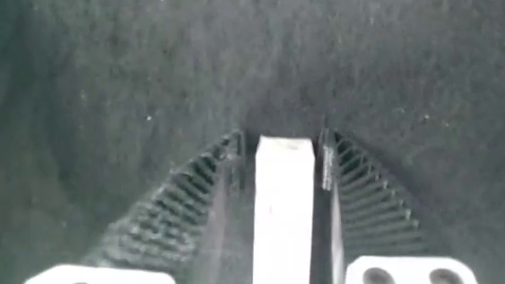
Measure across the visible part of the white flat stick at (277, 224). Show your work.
Real size ≈ 1.7 cm
Opposite edges: (254, 224), (312, 225)
Size in pixels = √((312 - 254)² + (225 - 224)²) = 58 px
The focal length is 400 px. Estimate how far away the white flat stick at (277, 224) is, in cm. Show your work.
Depth = focal length · real size / size in pixels = 400 · 1.7 / 58 = 11.7 cm
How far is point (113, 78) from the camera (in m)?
0.14
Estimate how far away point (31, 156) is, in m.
0.14
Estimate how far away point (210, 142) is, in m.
0.14
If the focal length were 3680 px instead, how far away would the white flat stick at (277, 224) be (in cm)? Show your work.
Depth = focal length · real size / size in pixels = 3680 · 1.7 / 58 = 107.9 cm
